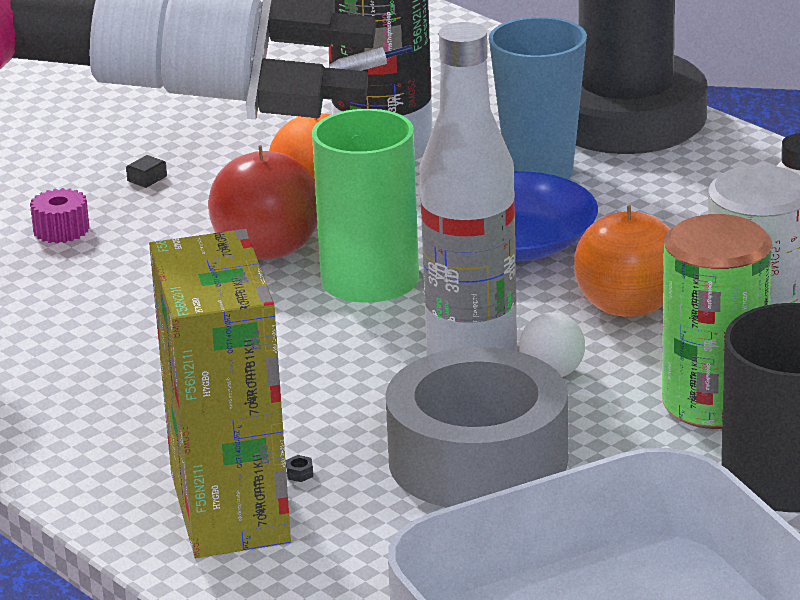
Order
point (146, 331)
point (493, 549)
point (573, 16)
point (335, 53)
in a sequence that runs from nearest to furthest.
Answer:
point (493, 549) < point (146, 331) < point (335, 53) < point (573, 16)

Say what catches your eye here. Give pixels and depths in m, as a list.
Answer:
- box (221,392): 1.529 m
- ball (554,341): 1.715 m

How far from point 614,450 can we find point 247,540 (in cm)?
24.3

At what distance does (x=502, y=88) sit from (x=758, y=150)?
0.694 ft

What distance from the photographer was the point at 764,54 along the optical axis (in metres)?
4.160

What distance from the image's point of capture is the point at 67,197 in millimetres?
1938

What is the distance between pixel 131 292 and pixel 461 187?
296 millimetres

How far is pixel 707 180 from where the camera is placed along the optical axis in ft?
6.483

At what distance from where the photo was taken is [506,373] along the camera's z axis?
5.476ft

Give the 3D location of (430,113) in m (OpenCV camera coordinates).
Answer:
(0.023, -0.141, 2.026)

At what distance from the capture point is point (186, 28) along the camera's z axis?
5.285 ft

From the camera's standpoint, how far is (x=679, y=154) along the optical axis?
2.014 meters

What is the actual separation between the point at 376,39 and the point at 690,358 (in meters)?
0.429

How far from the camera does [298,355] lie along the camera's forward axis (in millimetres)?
1779

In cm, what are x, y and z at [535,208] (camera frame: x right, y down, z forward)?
(9.8, -6.6, 193.2)

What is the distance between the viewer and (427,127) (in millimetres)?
2023

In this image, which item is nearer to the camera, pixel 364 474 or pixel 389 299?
pixel 364 474

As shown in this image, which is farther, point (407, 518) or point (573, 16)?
point (573, 16)
